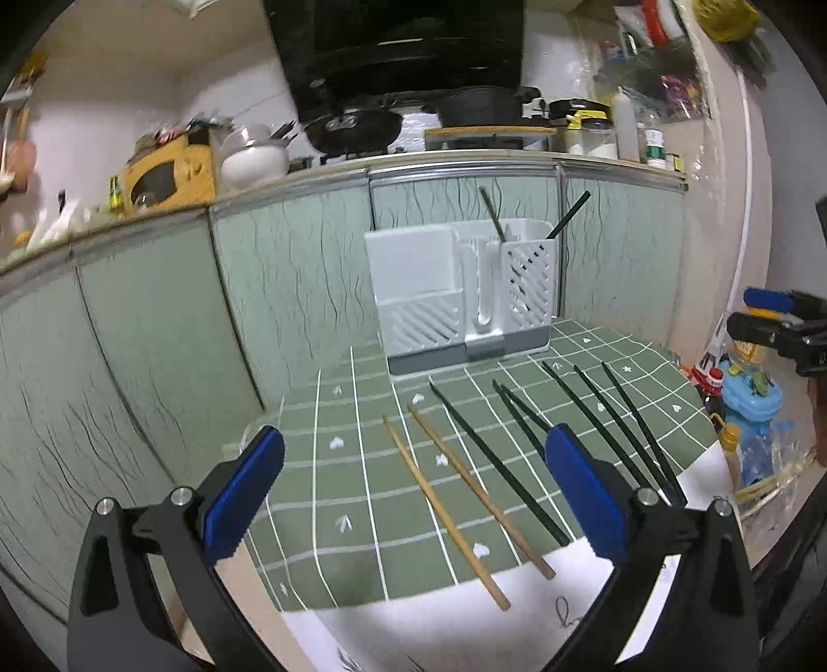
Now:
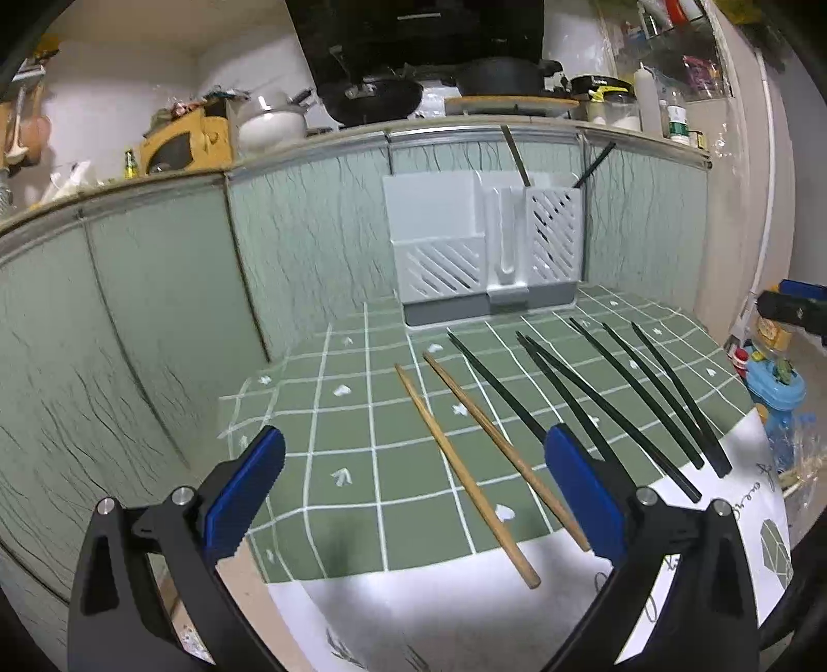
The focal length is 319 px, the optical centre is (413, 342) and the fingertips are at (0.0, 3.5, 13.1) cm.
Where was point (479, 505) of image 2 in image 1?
[459, 544]
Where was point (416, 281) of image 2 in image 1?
[400, 336]
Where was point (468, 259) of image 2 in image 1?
[447, 313]
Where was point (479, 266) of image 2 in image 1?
[458, 320]
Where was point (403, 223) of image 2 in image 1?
[385, 281]
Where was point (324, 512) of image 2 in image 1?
[332, 555]
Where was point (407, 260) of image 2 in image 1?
[390, 318]
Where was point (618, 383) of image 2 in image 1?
[585, 427]
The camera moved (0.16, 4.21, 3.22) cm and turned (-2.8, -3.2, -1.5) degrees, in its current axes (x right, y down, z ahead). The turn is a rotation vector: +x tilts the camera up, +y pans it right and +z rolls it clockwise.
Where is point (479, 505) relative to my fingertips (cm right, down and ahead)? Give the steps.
Match in image 1: (459, 544)
Lens distortion: too large to triangulate
Depth by eye: about 17.2 cm
Right of the camera: about 4.0 cm
Down from the camera: about 9.9 cm
From the fingertips = (right, down, depth) - fingertips = (4.0, 9.9, 17.2) - (0.0, 3.5, 13.1) = (4.0, 6.4, 4.1) cm
Between the fingers? no
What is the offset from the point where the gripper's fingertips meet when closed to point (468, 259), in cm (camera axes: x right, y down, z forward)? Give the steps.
Match in image 1: (447, 313)
Lens distortion: too large to triangulate
Depth by eye: about 34.7 cm
Right of the camera: about 6.1 cm
Down from the camera: about -9.4 cm
From the fingertips = (right, down, depth) - fingertips = (6.1, -9.4, 34.7) - (0.0, 3.5, 13.1) = (6.1, -12.9, 21.6) cm
Between the fingers? no
